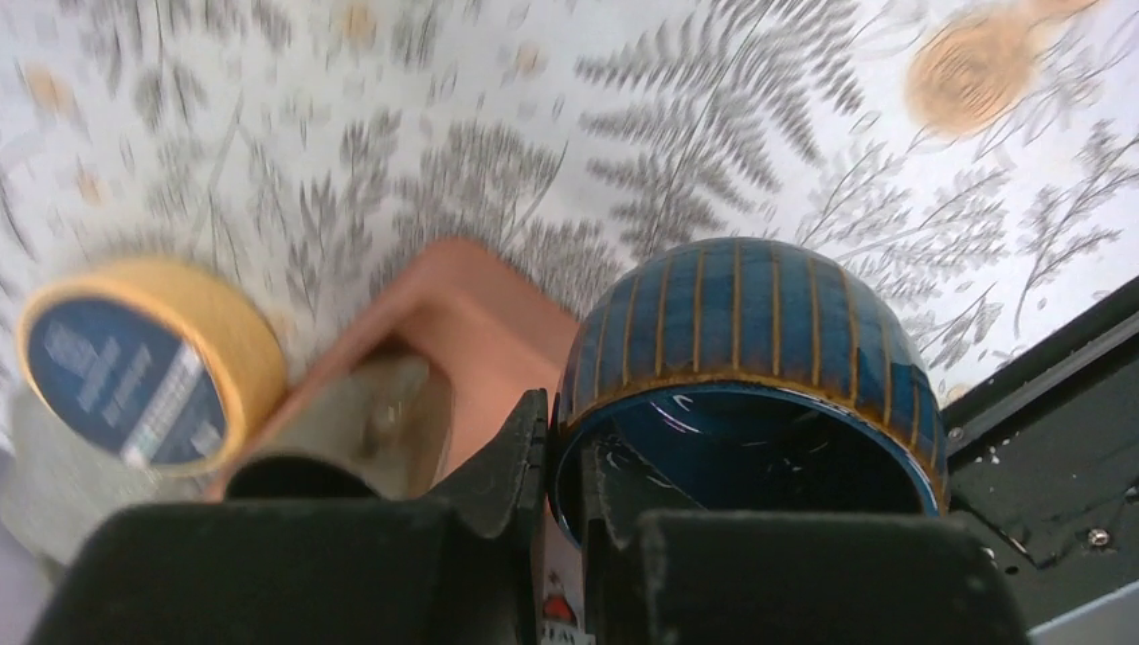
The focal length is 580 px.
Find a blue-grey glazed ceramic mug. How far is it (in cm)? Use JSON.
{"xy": [746, 368], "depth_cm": 9.8}
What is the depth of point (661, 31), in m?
0.208
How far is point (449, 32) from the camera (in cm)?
21.5
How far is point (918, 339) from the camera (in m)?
0.253
